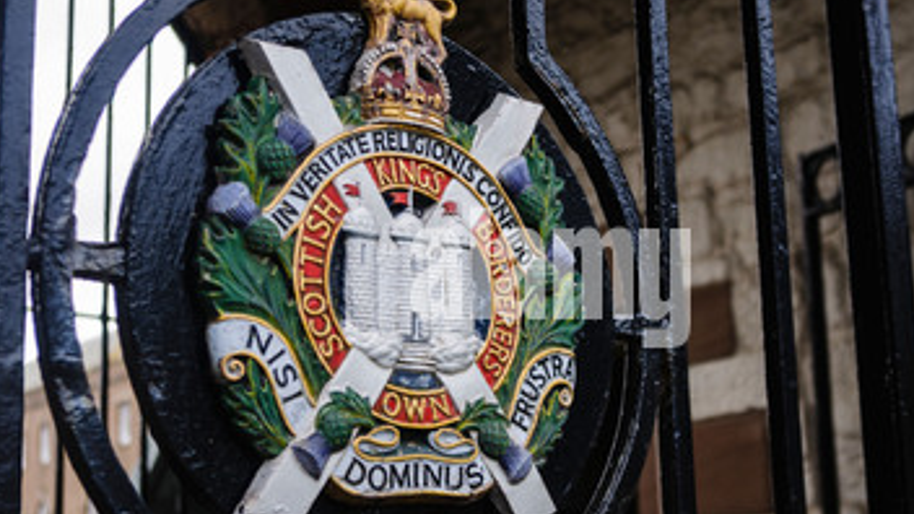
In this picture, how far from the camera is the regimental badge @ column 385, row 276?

about 5.7 ft

